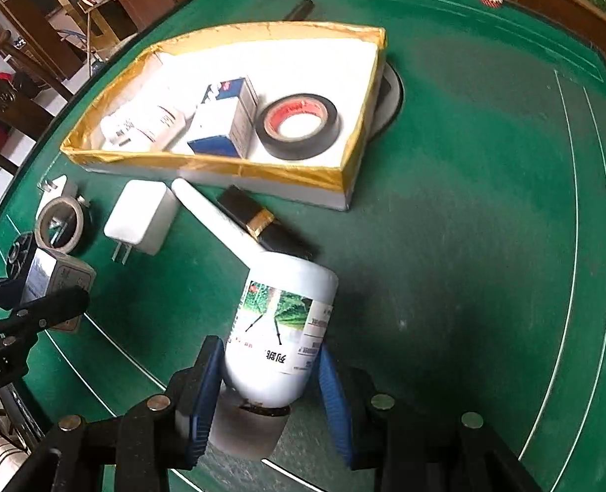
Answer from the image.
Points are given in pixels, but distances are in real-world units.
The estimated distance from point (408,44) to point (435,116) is 5 inches.
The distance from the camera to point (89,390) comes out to 7 inches.
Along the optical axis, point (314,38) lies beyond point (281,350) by 6 inches.
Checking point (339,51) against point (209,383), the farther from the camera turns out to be point (339,51).
